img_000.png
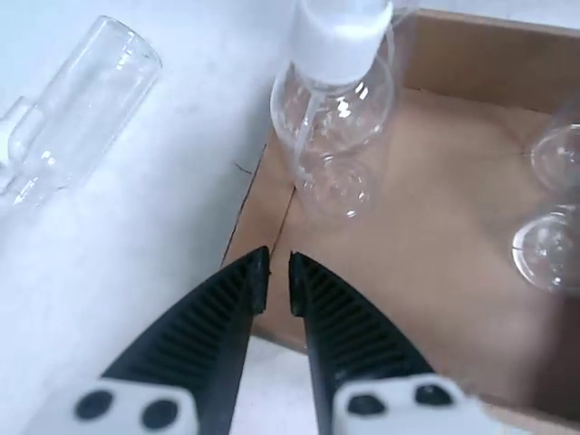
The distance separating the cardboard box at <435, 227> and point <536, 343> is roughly six centimetres.
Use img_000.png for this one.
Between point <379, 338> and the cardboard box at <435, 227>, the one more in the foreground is point <379, 338>.
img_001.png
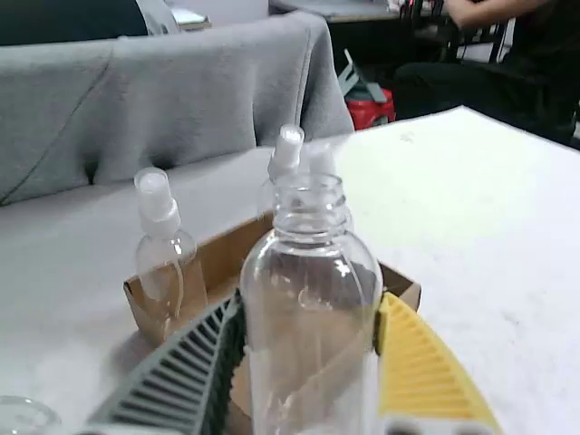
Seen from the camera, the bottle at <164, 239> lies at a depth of twenty-five centimetres.
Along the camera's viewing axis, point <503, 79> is one hundred thirty-one centimetres out.
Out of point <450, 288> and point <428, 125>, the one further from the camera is point <428, 125>.
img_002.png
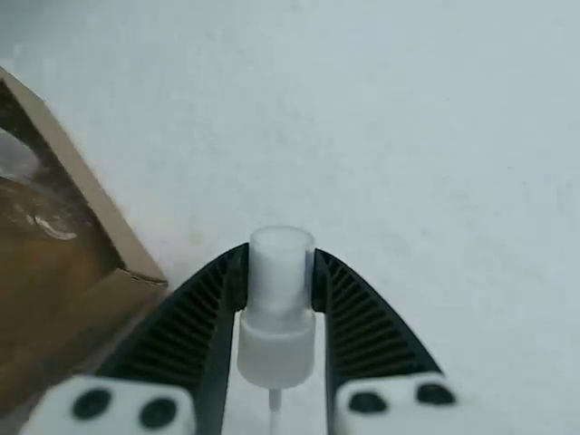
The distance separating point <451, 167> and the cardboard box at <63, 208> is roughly twenty-two centimetres.
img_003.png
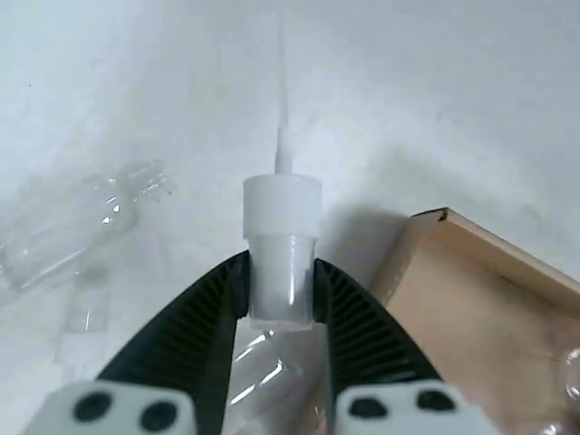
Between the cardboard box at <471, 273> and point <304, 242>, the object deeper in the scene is the cardboard box at <471, 273>.
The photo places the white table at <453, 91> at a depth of twenty-three centimetres.
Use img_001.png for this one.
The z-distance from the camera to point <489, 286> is thirty-seven centimetres.
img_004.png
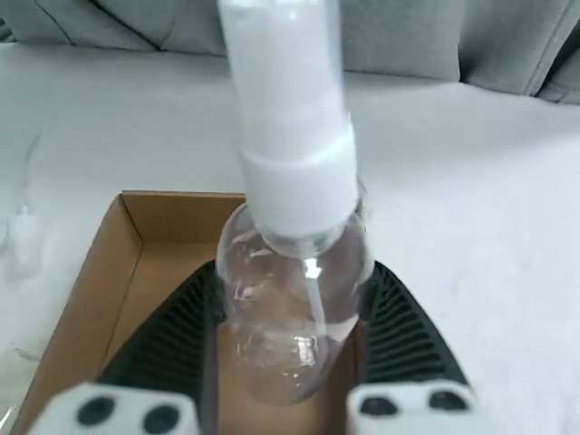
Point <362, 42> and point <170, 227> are twenty-three centimetres apart.
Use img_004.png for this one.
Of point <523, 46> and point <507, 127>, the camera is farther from point <507, 127>.
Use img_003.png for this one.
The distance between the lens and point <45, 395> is twenty-two centimetres.
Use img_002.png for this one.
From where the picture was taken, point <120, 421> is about seven centimetres away.
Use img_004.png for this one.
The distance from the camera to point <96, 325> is twenty-three centimetres.
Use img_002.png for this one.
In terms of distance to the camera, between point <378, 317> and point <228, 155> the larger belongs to point <228, 155>.
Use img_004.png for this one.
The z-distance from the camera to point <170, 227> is twenty-eight centimetres.
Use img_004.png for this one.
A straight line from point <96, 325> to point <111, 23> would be thirty centimetres long.
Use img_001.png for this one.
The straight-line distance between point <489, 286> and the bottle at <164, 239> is twenty-eight centimetres.
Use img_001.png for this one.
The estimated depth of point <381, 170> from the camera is fifty-four centimetres.
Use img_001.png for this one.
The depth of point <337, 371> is thirteen centimetres.
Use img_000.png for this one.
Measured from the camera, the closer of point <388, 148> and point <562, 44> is point <562, 44>.
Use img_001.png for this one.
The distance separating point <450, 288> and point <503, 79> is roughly one hundred twenty centimetres.
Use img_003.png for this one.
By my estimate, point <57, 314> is twenty-two centimetres from the camera.
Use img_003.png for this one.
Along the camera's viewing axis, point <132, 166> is twenty-two centimetres out.
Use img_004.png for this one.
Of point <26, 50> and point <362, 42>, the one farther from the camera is point <26, 50>.
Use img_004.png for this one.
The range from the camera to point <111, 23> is thirty-nine centimetres.
